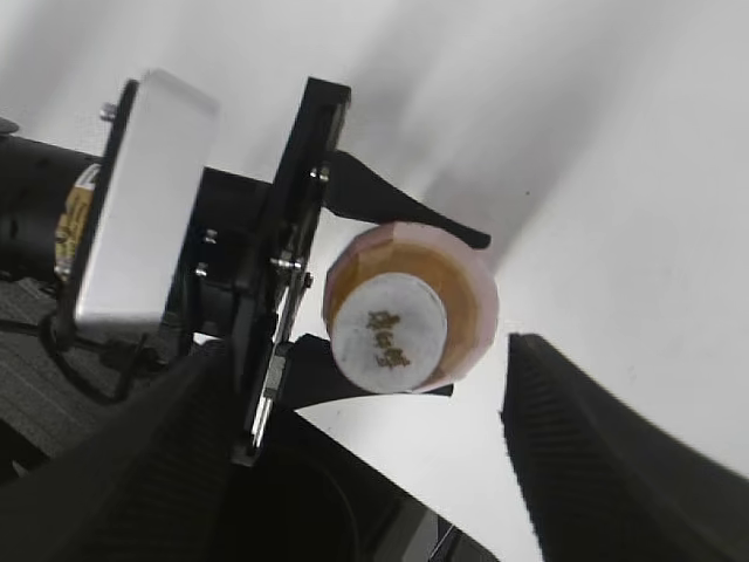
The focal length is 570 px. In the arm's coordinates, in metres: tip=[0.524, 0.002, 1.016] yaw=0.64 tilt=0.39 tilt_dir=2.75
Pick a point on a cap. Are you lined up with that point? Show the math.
Cap: at (389, 328)
Where the gripper would land: (388, 355)
Gap right in the image ≈ 0.000 m
Gap up in the image ≈ 0.007 m
Image right, in the arm's axes = (cos(yaw), sin(yaw)) = (cos(0.64), sin(0.64)) = (0.802, 0.597)
Image up, in the arm's axes = (-sin(yaw), cos(yaw)) = (-0.597, 0.802)
Move = gap right * image right + gap up * image up = 0.000 * (0.802, 0.597) + 0.007 * (-0.597, 0.802) = (-0.004, 0.006) m
Target = tip + move = (0.524, 0.002) + (-0.004, 0.006) = (0.520, 0.008) m
Distance to move = sqrt((-0.004)^2 + 0.006^2) = 0.007 m
Lined up (within 0.02 m)? 0.007 < 0.02, so yes
